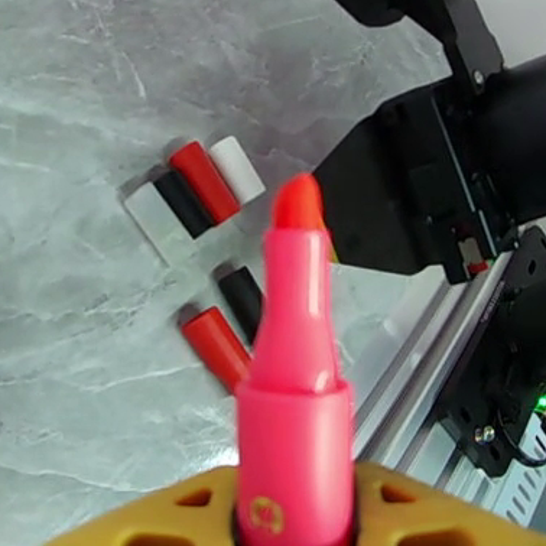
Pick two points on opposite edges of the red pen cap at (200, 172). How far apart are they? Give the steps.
Actual span ≈ 3.8 cm
Edge pixels: (181, 149), (233, 214)
Apparent span = √((233 - 181)² + (214 - 149)²) = 83 px
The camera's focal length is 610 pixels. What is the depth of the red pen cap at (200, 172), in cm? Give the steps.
Depth = focal length × actual span / apparent span = 610 × 3.8 / 83 = 27.9 cm
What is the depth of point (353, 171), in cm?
22.5
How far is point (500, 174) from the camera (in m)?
0.200
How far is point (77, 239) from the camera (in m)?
0.236
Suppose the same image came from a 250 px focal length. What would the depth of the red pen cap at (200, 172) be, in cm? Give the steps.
Depth = focal length × actual span / apparent span = 250 × 3.8 / 83 = 11.4 cm
